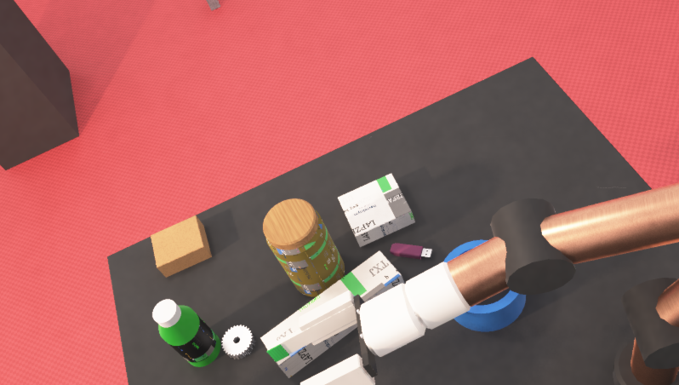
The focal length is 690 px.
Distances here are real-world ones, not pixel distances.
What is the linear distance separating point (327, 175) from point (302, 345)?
378mm

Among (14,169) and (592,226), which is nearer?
(592,226)

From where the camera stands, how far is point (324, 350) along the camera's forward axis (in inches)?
33.31

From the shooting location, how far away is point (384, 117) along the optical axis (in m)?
2.288

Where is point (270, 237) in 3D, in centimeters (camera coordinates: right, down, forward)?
(-8.1, 5.2, 80.6)

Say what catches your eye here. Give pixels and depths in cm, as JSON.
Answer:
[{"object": "gear", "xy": [238, 342], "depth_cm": 87.2}, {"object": "jar", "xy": [303, 246], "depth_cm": 80.6}, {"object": "bottle", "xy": [186, 333], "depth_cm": 82.1}, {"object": "USB stick", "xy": [410, 251], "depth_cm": 88.7}]

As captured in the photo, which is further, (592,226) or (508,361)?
(508,361)

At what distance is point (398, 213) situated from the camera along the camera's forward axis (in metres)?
0.905

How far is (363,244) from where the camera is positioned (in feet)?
3.024

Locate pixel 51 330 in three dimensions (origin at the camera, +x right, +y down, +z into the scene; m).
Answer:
(-0.888, 0.424, 2.134)

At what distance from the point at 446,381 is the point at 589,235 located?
12.24 inches

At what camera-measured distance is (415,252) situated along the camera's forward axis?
0.884 m

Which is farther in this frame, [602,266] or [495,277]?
[602,266]

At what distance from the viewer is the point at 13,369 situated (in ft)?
6.839

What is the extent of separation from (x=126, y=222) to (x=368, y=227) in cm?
160.0

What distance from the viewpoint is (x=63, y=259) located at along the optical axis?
229.3 centimetres

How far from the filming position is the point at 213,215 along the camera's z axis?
1.024 m

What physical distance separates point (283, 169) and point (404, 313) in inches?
66.90
